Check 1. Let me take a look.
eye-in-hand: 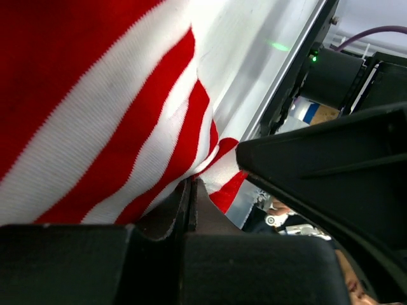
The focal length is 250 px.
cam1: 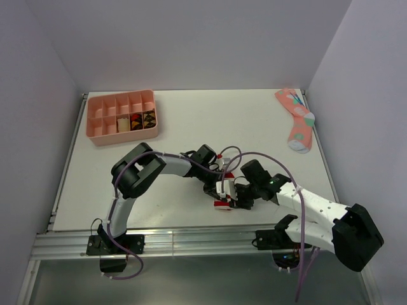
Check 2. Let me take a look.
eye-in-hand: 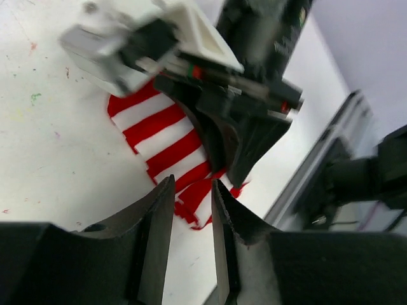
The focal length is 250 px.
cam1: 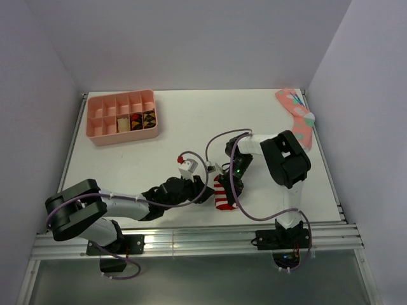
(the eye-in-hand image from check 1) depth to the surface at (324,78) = 0.28 meters.
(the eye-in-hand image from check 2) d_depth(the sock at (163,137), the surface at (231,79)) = 0.09 meters.
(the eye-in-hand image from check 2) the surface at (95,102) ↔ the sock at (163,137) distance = 0.06 meters.
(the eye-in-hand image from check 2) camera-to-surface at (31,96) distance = 0.17 meters.
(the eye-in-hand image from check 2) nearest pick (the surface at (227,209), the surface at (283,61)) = The surface at (227,209).
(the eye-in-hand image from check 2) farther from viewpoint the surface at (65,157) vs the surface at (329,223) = The surface at (329,223).
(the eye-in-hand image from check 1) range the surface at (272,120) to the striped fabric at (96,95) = 0.25 meters.
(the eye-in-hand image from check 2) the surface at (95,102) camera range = 0.20 meters.
